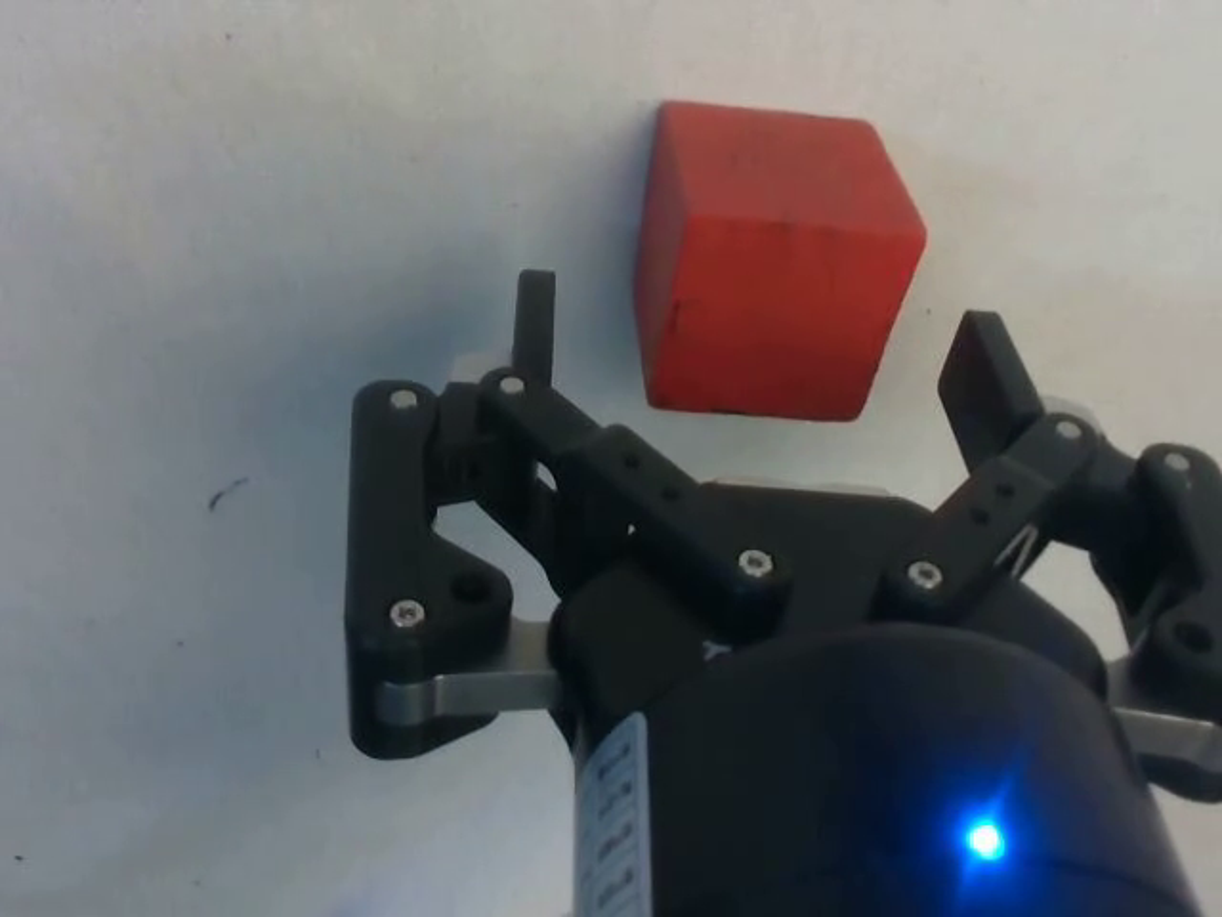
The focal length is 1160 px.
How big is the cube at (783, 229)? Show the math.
True size: about 6.7 cm
Opposite edges: (765, 415), (795, 113)
Size in pixels = sqrt((795 - 765)^2 + (415 - 113)^2) = 303 px
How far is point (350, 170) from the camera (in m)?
0.26
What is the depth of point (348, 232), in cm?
27.4
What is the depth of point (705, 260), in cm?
22.8
